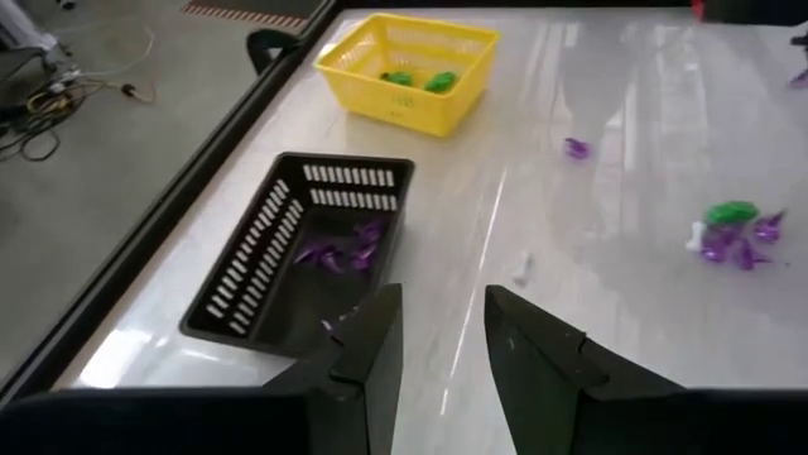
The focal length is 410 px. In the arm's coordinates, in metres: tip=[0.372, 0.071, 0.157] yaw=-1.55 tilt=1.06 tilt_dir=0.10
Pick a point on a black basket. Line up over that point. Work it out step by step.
Black basket: pixel (297, 247)
Going straight down, the gripper lands at: (464, 448)
Error right in the image: about -0.120 m
Error up in the image: about 0.148 m
Image right, in the arm's axes = (cos(yaw), sin(yaw)) = (cos(-1.55), sin(-1.55)) = (0.021, -1.000)
Image up, in the arm's axes = (-sin(yaw), cos(yaw)) = (1.000, 0.021)
Move = error right * image right + error up * image up = -0.120 * (0.021, -1.000) + 0.148 * (1.000, 0.021) = (0.145, 0.123) m
Target = tip + move = (0.372, 0.071) + (0.145, 0.123) = (0.517, 0.194) m
Length of the move = sqrt(0.145^2 + 0.123^2) = 0.190 m
Lined up already (within 0.02 m)? 0.190 >= 0.02, so no
